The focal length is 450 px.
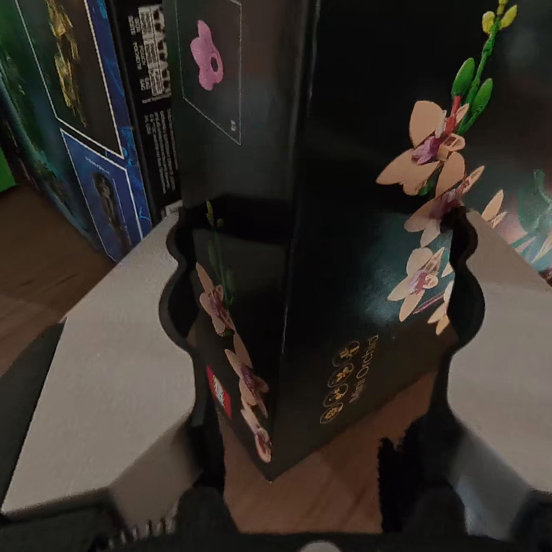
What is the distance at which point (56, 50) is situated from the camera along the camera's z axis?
0.20 meters

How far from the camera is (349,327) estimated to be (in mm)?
151

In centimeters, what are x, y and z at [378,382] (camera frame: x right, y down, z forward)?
(4.8, 4.7, 20.2)

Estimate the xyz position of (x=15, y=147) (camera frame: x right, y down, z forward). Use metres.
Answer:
(-0.177, -0.091, 0.334)

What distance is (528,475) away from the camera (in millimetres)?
60

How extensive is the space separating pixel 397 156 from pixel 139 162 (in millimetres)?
132

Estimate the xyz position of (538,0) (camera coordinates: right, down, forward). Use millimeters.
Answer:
(65, -67, 101)

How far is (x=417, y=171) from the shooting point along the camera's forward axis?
11.7 cm

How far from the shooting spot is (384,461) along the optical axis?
8.59 inches

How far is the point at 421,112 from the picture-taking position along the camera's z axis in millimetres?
103

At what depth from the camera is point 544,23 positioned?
108 millimetres

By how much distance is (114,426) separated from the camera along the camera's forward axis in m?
0.07

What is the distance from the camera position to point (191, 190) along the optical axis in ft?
0.48
